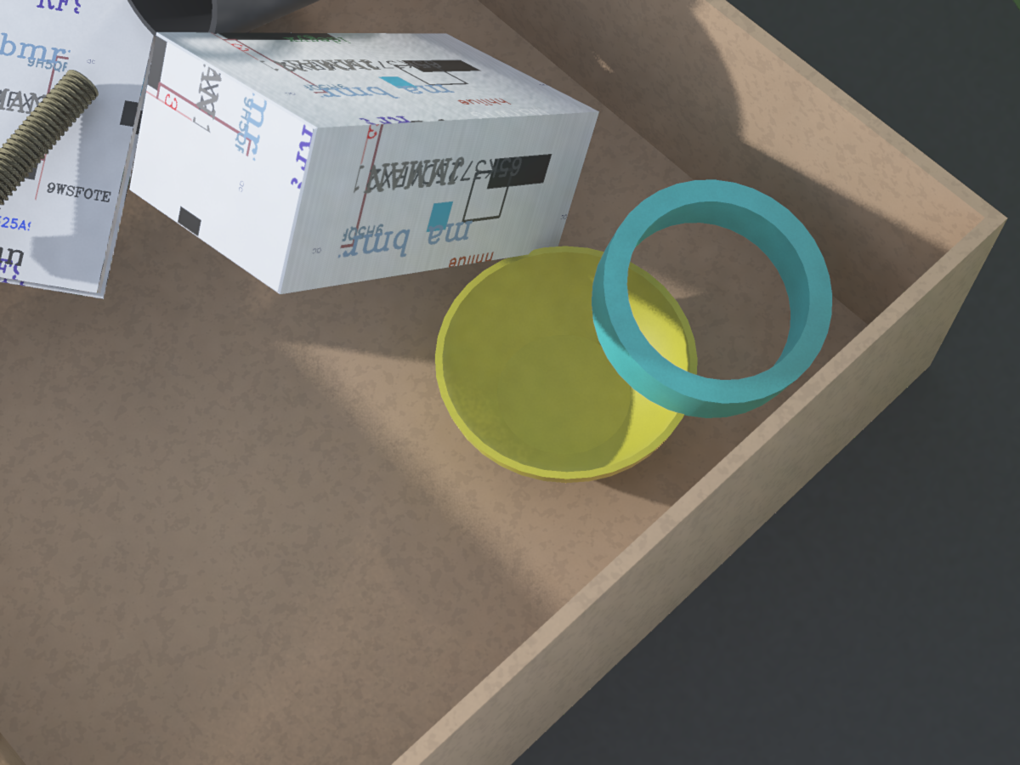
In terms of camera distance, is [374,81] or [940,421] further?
[940,421]

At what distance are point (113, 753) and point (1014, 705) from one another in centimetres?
35.7

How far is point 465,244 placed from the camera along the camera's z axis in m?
0.62

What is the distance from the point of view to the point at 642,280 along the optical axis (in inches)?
25.93

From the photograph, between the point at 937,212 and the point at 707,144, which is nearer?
the point at 937,212

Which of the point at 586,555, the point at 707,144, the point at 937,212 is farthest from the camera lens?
the point at 707,144

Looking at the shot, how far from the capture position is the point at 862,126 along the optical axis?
0.60 meters

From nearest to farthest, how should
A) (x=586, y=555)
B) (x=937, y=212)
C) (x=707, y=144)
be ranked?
(x=937, y=212) < (x=586, y=555) < (x=707, y=144)

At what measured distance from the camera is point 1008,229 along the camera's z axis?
71.4 cm

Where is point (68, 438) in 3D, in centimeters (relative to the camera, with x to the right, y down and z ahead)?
(-19.1, 2.4, 66.4)

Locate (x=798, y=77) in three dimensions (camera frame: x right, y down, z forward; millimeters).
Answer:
(114, -120, 608)

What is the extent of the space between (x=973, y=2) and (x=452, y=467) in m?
0.36

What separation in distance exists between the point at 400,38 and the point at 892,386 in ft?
0.85

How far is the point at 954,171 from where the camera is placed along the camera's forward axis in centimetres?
72.9

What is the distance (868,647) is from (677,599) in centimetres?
8.0

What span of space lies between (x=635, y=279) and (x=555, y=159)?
0.06m

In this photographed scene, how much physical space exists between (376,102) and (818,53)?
280 millimetres

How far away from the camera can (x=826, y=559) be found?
64.1 centimetres

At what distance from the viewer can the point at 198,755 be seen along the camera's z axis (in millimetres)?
602

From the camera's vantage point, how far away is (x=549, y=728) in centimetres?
61.0

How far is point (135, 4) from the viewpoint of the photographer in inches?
24.86

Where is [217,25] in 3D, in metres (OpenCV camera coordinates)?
(-0.113, -0.138, 0.594)
